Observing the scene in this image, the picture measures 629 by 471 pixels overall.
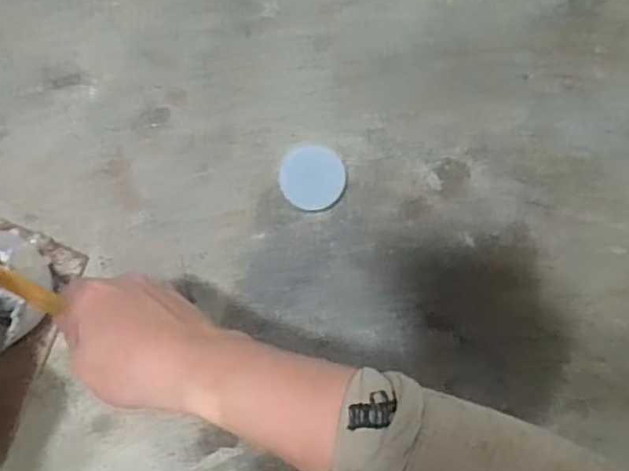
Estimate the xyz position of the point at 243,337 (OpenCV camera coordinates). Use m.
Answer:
(-0.034, 0.050, 0.295)

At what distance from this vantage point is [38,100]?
431 mm

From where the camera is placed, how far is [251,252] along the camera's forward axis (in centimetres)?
45.2

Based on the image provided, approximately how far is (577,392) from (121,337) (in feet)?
1.175

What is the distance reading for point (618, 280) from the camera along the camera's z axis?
0.472 metres

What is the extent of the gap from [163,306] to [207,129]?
171 millimetres

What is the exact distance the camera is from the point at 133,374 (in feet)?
0.959

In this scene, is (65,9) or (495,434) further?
(65,9)

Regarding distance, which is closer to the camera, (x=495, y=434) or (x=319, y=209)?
(x=495, y=434)

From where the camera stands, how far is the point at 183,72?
43.5 centimetres

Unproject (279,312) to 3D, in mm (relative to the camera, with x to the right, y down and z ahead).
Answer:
(-27, 58, 458)

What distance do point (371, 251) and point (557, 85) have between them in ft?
0.592

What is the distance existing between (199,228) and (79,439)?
0.188m

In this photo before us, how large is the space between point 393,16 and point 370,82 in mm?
48

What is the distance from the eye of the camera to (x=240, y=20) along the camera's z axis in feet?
1.417

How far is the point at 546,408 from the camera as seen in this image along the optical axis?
47.8 centimetres

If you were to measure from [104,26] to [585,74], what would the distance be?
1.136 feet

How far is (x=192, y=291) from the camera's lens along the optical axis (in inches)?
17.83

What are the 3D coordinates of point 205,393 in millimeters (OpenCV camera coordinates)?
(-50, 72, 278)

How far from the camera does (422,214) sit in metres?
0.457
